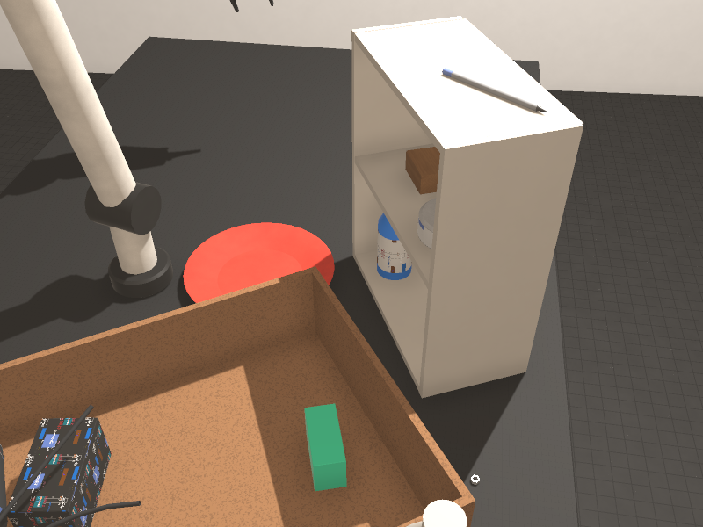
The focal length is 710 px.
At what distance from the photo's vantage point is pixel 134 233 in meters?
1.038

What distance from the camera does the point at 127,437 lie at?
0.906m

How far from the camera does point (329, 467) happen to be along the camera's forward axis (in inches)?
32.25

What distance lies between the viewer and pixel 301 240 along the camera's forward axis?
1194 millimetres

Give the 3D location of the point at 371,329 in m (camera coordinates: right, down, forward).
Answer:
(0.029, 0.099, 1.055)

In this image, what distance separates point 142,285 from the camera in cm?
109.1

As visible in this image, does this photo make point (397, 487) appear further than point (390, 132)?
No

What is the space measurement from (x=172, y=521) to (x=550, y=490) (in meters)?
0.447

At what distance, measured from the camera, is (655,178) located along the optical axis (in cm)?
273.5

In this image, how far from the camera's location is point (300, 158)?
1.420 meters

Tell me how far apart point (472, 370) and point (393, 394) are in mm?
180

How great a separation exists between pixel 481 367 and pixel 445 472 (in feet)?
0.809

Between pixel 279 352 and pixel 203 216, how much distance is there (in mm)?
370

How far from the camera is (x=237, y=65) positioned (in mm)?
1749

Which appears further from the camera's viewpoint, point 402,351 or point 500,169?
point 402,351

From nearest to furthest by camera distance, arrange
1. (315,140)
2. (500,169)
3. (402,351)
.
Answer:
(500,169) < (402,351) < (315,140)

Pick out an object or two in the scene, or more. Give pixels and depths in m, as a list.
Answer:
- block (325,447): 0.831 m
- box (62,475): 0.779 m
- pen (493,90): 0.790 m

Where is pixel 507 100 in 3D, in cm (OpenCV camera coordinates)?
(17.3, -18.0, 78.4)
